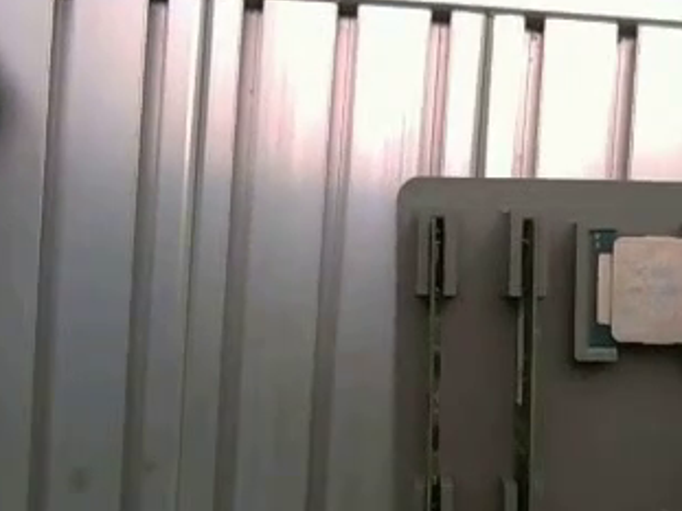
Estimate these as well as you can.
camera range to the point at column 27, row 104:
391 millimetres
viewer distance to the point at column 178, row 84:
385 millimetres
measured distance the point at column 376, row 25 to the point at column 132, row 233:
137 millimetres
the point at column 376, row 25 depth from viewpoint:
378 millimetres
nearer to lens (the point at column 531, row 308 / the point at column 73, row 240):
the point at column 531, row 308
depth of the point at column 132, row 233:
383 millimetres
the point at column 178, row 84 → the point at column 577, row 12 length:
173 millimetres
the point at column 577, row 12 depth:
369 millimetres
